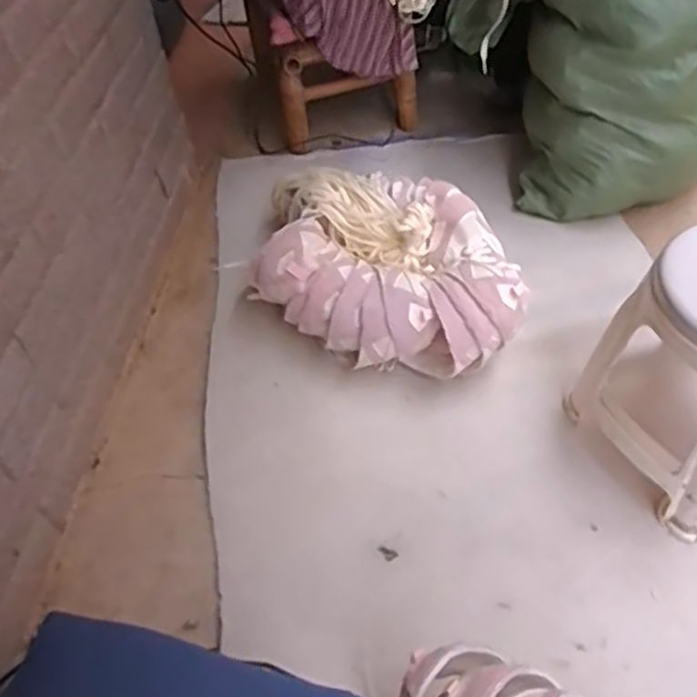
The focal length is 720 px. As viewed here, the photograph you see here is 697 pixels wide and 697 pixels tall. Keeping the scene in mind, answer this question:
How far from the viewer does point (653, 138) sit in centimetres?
120.0

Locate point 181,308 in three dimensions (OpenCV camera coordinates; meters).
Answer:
(-0.285, -0.071, 1.272)

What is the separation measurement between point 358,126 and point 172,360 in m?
0.68

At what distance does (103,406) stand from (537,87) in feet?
3.20

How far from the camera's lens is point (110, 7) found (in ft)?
3.56

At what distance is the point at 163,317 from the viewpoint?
1.26 meters

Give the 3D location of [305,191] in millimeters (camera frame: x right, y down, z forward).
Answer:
(-72, -270, 1228)

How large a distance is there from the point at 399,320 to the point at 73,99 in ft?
1.77

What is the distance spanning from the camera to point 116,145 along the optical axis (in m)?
1.12

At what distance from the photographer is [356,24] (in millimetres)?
1331

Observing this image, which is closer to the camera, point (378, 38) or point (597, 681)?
point (597, 681)

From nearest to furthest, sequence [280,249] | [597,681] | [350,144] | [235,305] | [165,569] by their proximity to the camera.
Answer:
[597,681]
[165,569]
[280,249]
[235,305]
[350,144]

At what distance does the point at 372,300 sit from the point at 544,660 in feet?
1.72

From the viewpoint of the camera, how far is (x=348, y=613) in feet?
3.06

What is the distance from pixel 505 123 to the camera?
1.57 m

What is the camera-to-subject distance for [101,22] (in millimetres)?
1068

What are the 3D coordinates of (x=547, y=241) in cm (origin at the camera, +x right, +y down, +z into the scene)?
(38.3, -20.6, 134.5)

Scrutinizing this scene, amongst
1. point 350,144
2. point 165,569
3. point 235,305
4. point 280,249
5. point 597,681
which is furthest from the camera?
point 350,144

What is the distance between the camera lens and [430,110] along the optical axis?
1675 millimetres

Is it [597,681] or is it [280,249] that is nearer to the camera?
[597,681]

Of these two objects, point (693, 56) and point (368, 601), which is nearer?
point (368, 601)

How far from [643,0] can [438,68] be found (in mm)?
719

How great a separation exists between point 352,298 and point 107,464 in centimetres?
42.4
